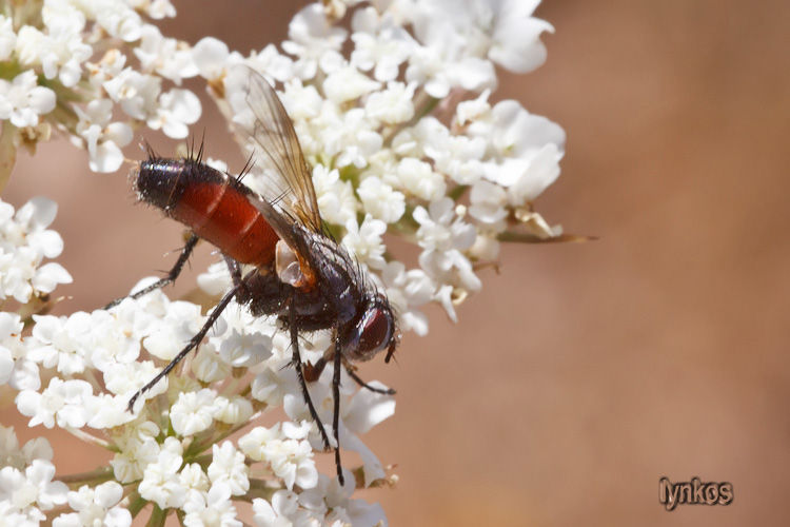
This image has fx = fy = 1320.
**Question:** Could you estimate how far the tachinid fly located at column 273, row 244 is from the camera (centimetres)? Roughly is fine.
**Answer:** about 4cm

